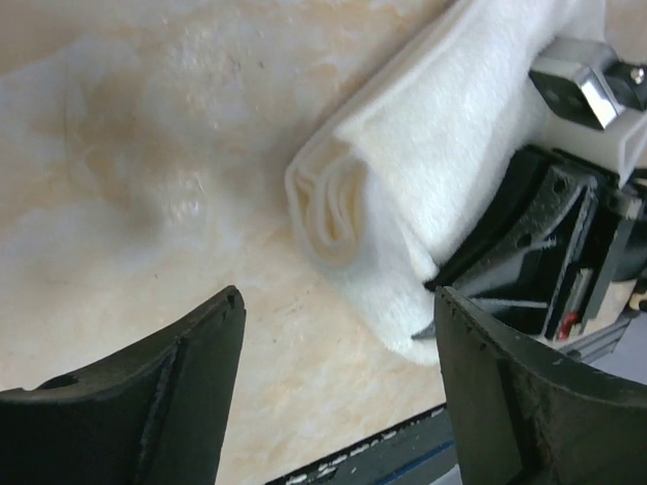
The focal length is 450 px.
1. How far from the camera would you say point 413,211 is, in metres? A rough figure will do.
0.22 m
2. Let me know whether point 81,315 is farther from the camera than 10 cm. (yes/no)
Yes
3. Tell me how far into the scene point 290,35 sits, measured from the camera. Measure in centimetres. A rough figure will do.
16 cm
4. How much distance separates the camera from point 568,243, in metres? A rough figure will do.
0.23 m
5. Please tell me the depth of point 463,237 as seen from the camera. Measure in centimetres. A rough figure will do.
26 cm
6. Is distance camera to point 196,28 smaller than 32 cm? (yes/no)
Yes
